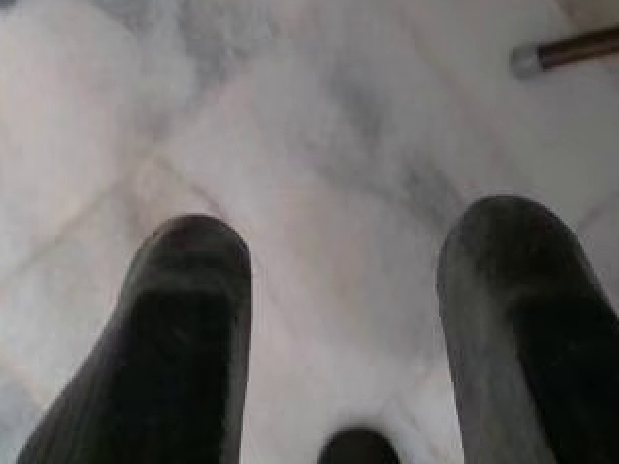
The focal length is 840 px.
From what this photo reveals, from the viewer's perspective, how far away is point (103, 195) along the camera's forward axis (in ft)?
2.164

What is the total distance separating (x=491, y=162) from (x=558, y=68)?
0.325ft

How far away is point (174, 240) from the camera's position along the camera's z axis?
9.3cm

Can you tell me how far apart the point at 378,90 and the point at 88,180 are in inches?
9.66

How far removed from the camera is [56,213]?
657 millimetres

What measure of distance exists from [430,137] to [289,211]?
130mm

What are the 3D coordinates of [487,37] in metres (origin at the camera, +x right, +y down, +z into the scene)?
(0.147, -0.161, 0.688)

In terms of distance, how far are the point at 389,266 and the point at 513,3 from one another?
0.246 metres

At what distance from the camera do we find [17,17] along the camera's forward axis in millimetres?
680

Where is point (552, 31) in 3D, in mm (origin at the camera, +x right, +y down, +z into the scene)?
(202, -167, 691)

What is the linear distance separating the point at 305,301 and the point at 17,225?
236 mm

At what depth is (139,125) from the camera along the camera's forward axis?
668 mm

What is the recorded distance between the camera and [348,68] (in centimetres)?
68.1

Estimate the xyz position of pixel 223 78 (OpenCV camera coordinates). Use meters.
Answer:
(-0.070, -0.125, 0.676)

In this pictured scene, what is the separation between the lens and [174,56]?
2.221ft

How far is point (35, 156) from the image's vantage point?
2.175ft

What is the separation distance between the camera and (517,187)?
67.4 cm
